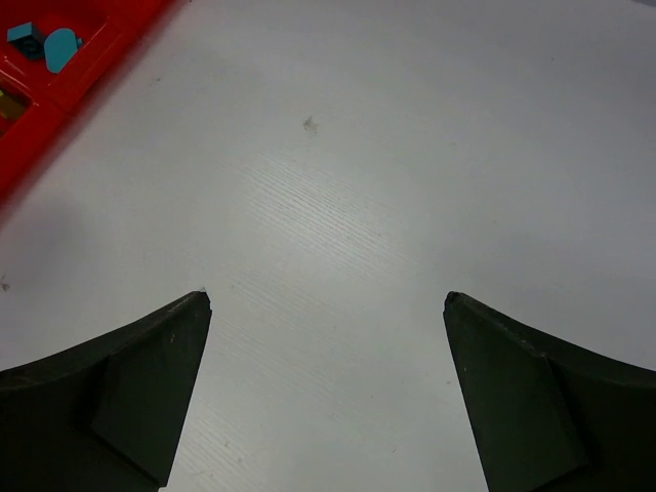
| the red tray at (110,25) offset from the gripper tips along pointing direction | 37.6 centimetres |
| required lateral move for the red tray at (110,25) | Left |
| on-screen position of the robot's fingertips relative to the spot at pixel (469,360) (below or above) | Above |
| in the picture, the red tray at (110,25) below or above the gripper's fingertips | Above |
